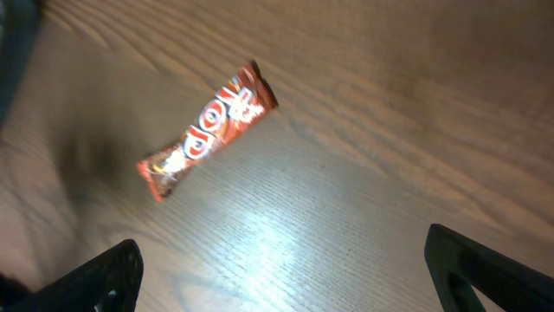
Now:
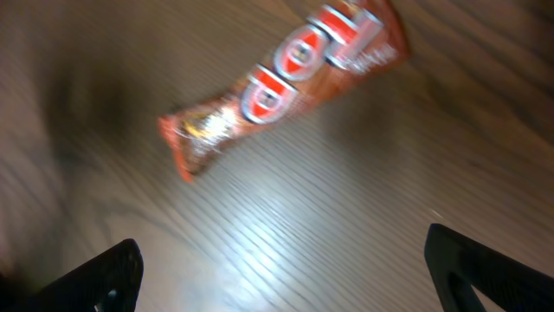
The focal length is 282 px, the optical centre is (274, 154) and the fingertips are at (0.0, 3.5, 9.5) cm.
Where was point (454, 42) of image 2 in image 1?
[299, 97]
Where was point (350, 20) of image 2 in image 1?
[235, 94]
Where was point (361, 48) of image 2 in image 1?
[244, 108]
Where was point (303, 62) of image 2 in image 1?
[214, 120]
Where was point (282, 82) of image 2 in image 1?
[205, 133]
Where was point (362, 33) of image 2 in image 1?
[243, 100]
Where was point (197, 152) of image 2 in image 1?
[162, 182]
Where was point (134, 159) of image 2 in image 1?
[124, 193]
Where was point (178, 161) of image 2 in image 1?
[152, 189]
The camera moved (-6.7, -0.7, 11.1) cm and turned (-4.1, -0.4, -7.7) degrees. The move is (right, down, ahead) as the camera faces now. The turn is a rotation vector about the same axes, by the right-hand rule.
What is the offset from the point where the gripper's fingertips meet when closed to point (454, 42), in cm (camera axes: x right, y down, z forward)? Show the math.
Same point in image 1: (299, 97)
Lens distortion: small
With the camera's turn undone = (299, 97) rotated by (4.1, 0.4, 7.7) degrees = (310, 80)
Disparity in x = 310 - 454 = -144 px
Pixels from centre = 310 - 274 = 36 px
Depth = (focal length * move right - pixels from centre * move ahead) / disparity = (282 * (-6.7) - 36 * 11.1) / (-144) = (-1889.4 - 399.6) / (-144) = -2289 / (-144) = 15.9 cm
Right of the camera: about 10.3 cm
Down from the camera: about -6.4 cm
From the fingertips = (right, down, depth) - fingertips = (10.3, -6.4, 15.9) - (0.0, 3.5, 9.5) = (10.3, -9.9, 6.4) cm
If I closed now, would that point be between the fingertips? no
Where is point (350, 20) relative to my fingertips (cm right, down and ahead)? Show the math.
Same point in image 1: (235, 94)
Lens distortion: small
With the camera's turn undone = (235, 94) rotated by (4.1, 0.4, 7.7) degrees = (246, 68)
Disparity in x = 246 - 350 = -104 px
Pixels from centre = 246 - 274 = -28 px
Depth = (focal length * move right - pixels from centre * move ahead) / disparity = (282 * (-6.7) - (-28) * 11.1) / (-104) = (-1889.4 - (-310.8)) / (-104) = -1578.6 / (-104) = 15.2 cm
Right of the camera = (x - centre x) * depth / focal length = (350 - 274) * 15.2 / 282 = 4.1 cm
Down from the camera = (y - centre y) * depth / focal length = (20 - 154) * 15.2 / 282 = -7.2 cm
From the fingertips = (right, down, depth) - fingertips = (4.1, -7.2, 15.2) - (0.0, 3.5, 9.5) = (4.1, -10.7, 5.7) cm
If I closed now, would that point be between the fingertips? no
